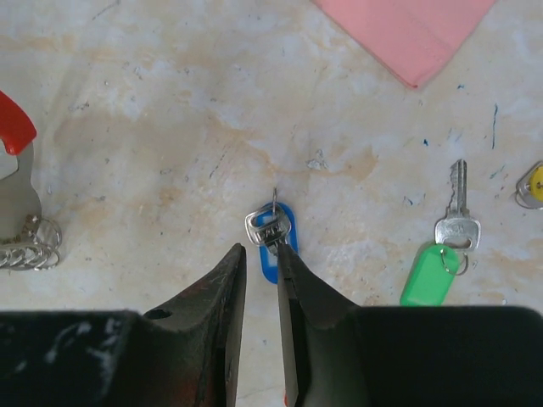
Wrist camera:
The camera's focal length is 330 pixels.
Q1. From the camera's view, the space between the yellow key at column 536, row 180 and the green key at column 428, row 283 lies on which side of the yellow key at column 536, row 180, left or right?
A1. Left.

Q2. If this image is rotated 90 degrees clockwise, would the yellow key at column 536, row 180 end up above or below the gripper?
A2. Below.

